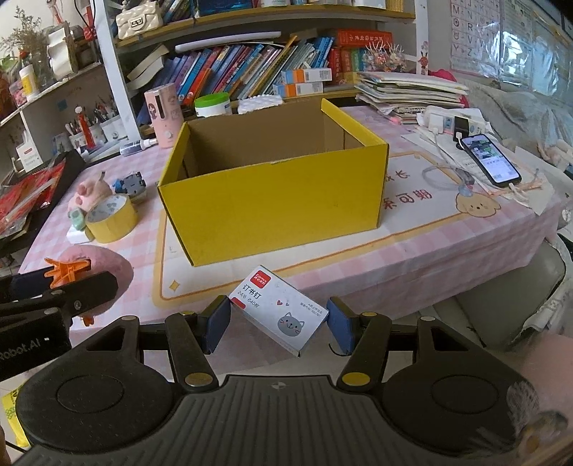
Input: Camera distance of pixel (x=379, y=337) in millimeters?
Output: 77 millimeters
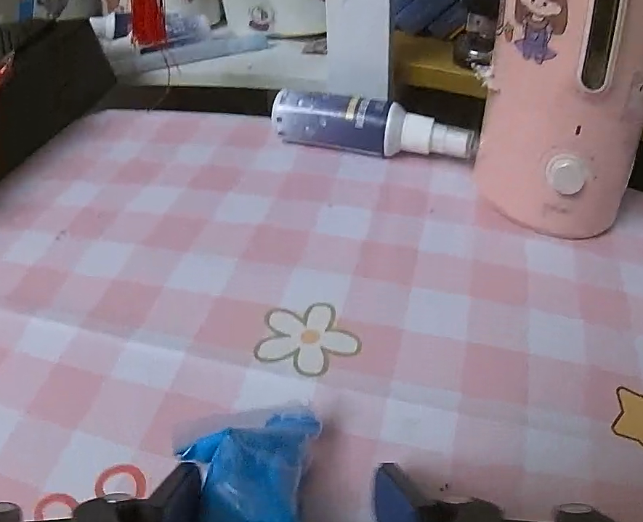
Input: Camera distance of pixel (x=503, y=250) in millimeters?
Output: 258 millimeters
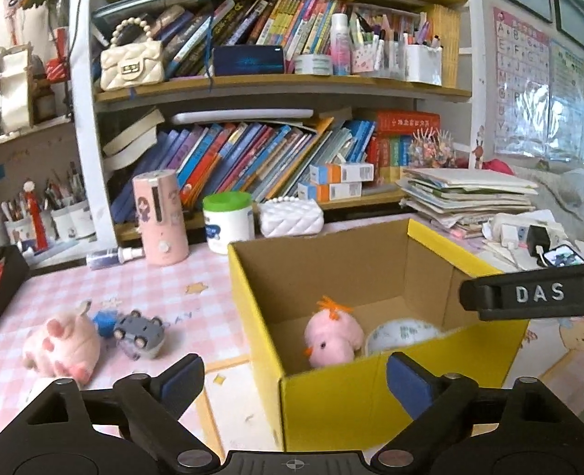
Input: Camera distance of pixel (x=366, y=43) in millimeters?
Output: 691 millimeters
